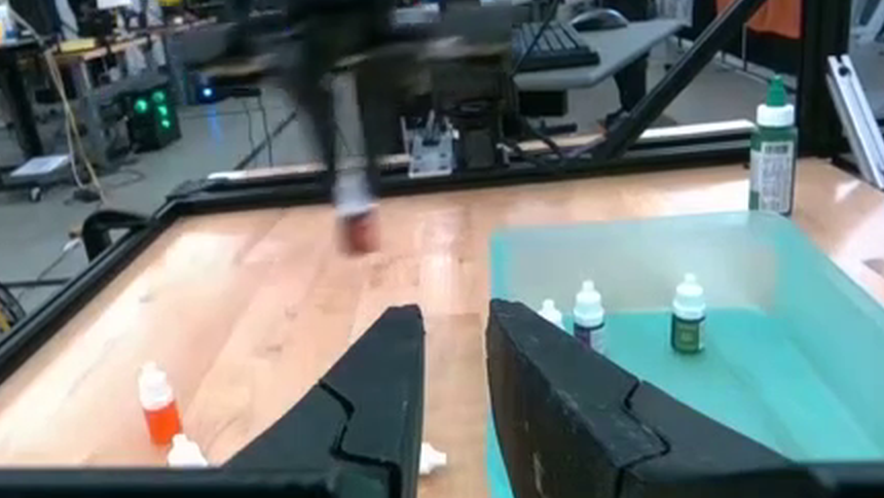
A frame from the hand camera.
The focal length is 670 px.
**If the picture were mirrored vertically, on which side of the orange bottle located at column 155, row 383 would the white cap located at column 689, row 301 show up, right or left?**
right

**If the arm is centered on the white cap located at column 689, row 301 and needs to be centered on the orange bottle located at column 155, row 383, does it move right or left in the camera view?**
left

